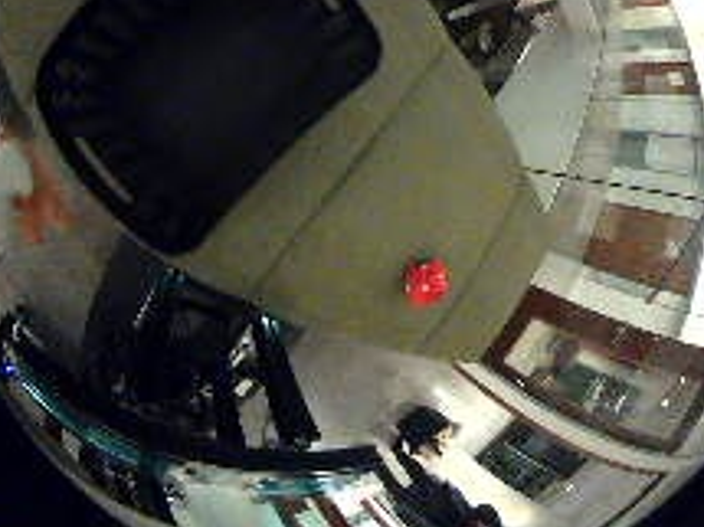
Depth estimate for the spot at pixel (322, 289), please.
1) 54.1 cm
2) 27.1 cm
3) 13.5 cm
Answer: 1
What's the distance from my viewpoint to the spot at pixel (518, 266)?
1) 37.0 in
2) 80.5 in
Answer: 1
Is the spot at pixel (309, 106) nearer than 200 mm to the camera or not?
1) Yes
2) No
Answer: 2
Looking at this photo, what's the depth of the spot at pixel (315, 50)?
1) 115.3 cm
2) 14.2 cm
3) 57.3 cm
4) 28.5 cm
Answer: 4
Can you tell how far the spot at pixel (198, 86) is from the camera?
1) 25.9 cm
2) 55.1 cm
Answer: 1
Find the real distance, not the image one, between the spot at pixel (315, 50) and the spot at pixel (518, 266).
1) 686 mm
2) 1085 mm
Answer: 2
